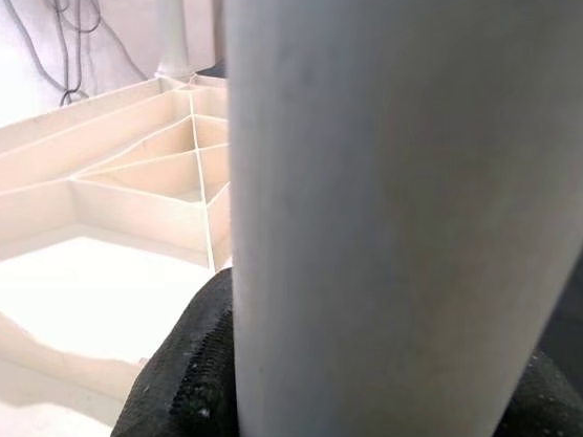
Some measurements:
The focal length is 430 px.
Input: What distance separates pixel (x=284, y=138) from pixel (x=247, y=406), in centimetres? Round it.
Output: 4 cm
Input: Need depth of pixel (x=246, y=344) from the camera. [centimetres] Round it.
Output: 6 cm
Input: What distance separates pixel (x=247, y=406) from the camera, in centimetres? Round it.
Output: 6 cm
Input: Report the depth value at pixel (x=151, y=370). [centimetres] Round it.
Output: 6 cm
Input: What is the depth value of pixel (x=284, y=138), in centimetres? Round it.
Output: 5 cm
Input: What's the z-distance of pixel (x=419, y=127) from the camera, in centimetres? Round it.
Output: 4 cm
